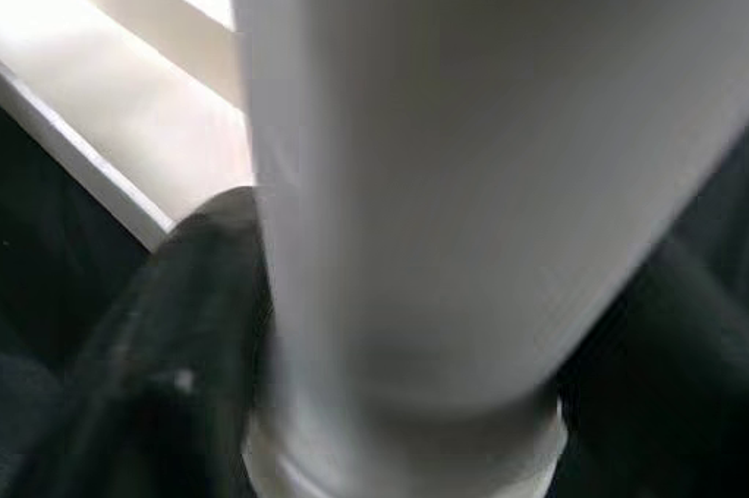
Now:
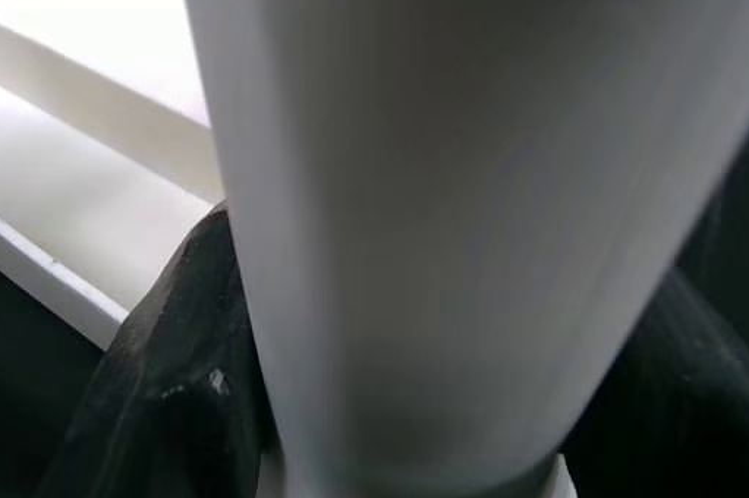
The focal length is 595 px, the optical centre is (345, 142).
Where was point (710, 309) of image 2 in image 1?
on the gripper
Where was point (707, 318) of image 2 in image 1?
on the gripper
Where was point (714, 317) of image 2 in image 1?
on the gripper
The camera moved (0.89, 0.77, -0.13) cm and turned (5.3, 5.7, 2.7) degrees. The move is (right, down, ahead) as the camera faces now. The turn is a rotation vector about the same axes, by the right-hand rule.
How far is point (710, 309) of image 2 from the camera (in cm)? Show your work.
In image 1: it moves with the camera, so can't triangulate
Estimated depth ≈ 6.2 cm
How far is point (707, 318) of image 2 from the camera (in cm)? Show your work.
In image 1: it moves with the camera, so can't triangulate
Estimated depth ≈ 6.1 cm
